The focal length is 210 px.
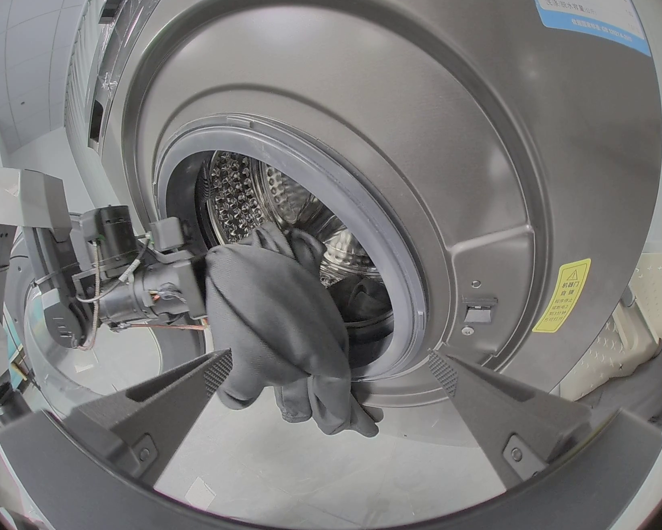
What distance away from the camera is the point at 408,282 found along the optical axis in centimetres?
11.8

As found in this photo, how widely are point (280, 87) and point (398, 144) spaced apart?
6.5 cm

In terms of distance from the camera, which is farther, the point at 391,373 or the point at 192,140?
the point at 391,373

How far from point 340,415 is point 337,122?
0.317m

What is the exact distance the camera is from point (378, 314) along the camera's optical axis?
307 mm

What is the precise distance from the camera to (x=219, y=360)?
0.285ft

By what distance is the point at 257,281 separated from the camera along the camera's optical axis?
0.161m

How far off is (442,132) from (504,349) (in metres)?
0.147

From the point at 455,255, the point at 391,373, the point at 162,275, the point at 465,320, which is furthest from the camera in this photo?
the point at 391,373

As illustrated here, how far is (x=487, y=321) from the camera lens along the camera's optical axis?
0.114 meters

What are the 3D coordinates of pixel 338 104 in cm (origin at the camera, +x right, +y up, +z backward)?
(0.4, 7.0, -7.7)

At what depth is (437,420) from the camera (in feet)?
0.806

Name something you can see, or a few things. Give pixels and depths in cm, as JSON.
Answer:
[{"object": "rubber seal", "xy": [401, 277], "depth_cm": 11.6}]

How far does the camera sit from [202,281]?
159 millimetres

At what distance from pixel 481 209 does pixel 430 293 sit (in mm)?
59

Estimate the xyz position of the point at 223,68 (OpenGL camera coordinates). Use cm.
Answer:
(-6.1, 11.0, -8.0)

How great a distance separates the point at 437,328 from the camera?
0.136 m

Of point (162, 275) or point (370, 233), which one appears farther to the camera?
point (162, 275)
